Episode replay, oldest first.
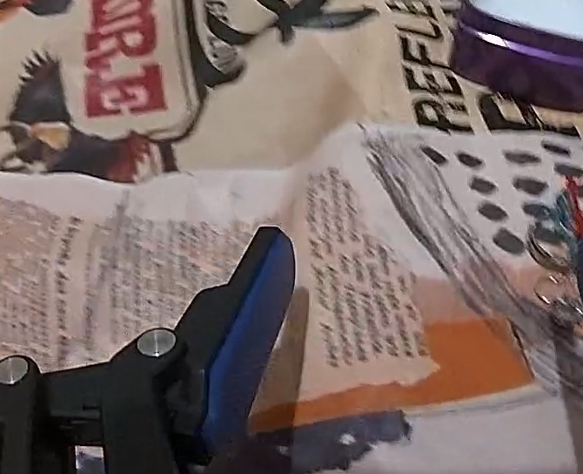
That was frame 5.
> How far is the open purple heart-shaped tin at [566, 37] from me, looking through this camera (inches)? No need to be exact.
6 in.
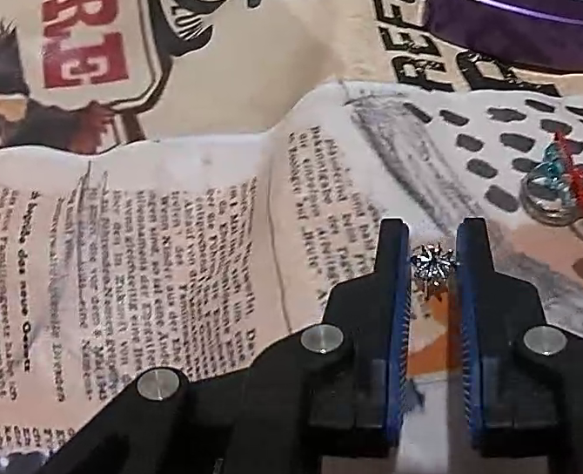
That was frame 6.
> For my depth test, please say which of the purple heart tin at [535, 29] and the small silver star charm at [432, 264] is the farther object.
The purple heart tin.
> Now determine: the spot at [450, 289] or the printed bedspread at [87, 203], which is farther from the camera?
The printed bedspread at [87, 203].
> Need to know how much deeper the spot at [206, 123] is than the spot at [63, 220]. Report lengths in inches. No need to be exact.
1 in.
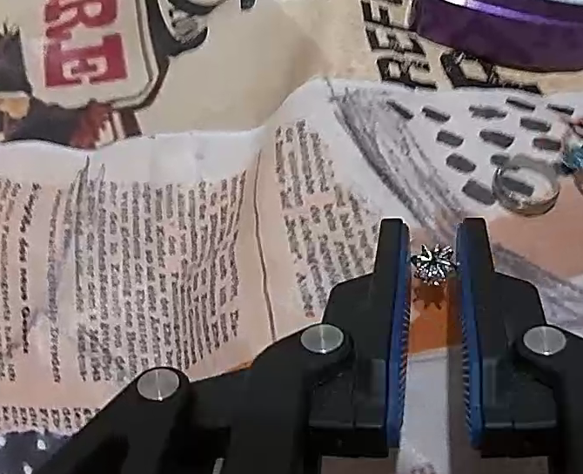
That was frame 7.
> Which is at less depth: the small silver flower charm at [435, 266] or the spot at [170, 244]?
The small silver flower charm at [435, 266].
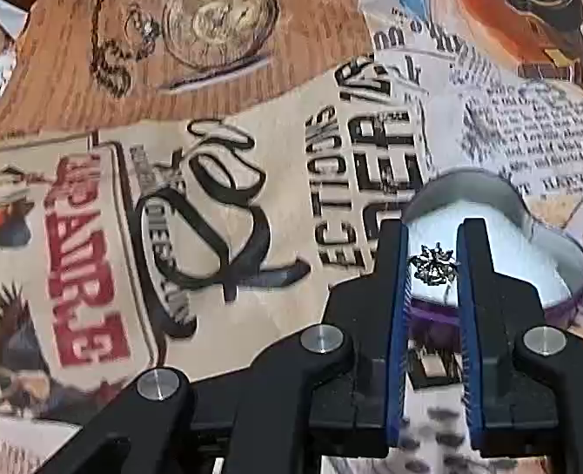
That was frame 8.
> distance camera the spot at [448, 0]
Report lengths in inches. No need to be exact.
22 in.
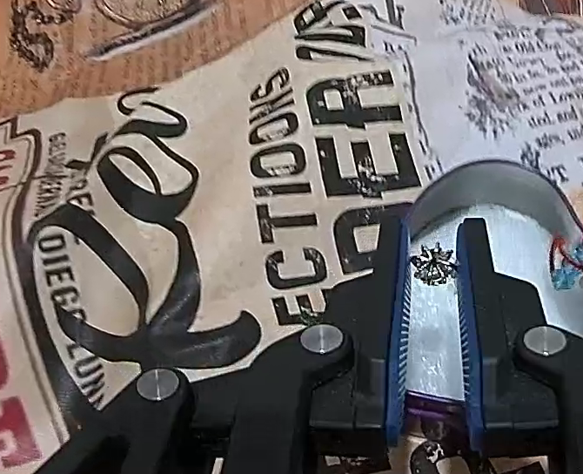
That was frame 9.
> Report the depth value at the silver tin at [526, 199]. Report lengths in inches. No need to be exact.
7 in.
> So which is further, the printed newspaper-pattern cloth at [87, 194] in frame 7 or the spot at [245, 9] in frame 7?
The spot at [245, 9] in frame 7.
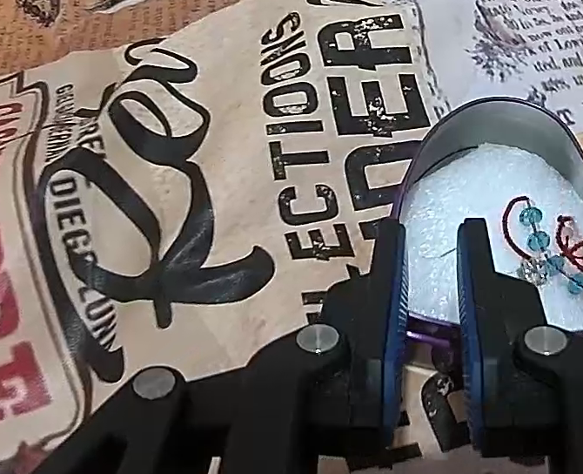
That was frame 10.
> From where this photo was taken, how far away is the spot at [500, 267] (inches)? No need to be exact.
6 in.
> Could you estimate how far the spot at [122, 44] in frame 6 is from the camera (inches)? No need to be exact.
8 in.
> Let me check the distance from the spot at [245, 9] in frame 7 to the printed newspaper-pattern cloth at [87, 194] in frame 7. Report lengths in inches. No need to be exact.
4 in.
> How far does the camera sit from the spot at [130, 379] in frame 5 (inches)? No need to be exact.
3 in.
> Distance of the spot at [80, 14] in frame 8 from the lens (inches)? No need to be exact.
21 in.
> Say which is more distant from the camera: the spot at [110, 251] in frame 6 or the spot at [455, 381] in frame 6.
The spot at [110, 251] in frame 6.
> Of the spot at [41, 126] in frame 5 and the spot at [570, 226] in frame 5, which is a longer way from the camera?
The spot at [41, 126] in frame 5.
